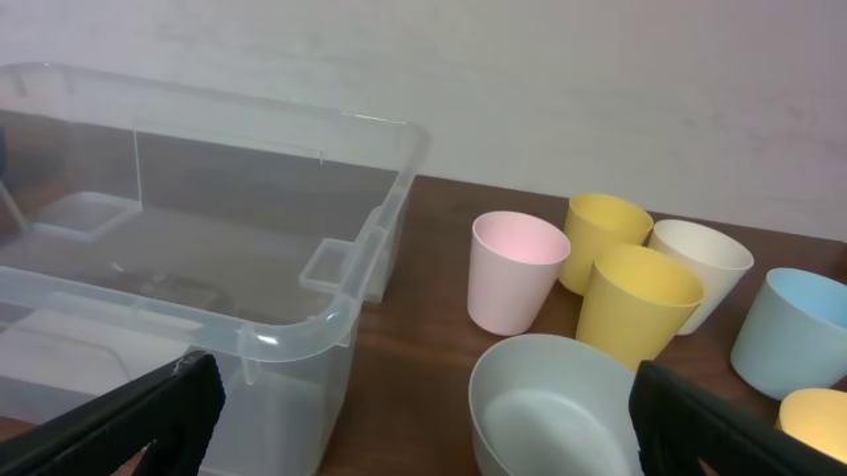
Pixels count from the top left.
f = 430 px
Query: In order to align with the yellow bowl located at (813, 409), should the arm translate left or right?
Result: right
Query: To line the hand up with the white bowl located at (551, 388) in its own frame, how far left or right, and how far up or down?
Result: 92 mm right, 153 mm down
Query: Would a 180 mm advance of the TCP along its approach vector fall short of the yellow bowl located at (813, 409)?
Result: no
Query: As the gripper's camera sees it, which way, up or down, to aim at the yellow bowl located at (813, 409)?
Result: down
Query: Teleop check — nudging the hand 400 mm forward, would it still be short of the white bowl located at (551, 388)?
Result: no
